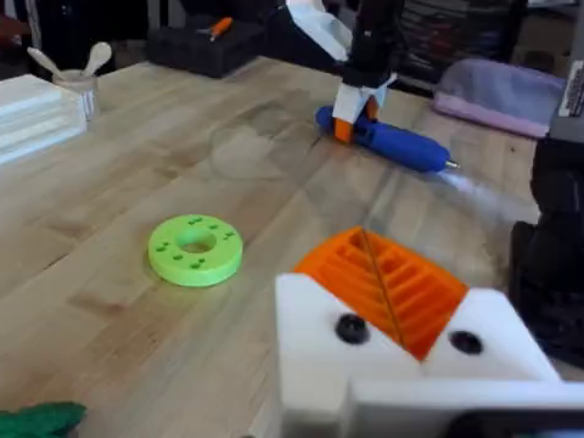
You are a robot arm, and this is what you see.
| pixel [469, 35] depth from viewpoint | 1.763 m. |
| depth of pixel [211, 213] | 0.494 m. |
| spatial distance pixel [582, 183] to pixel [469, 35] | 1.584 m. |
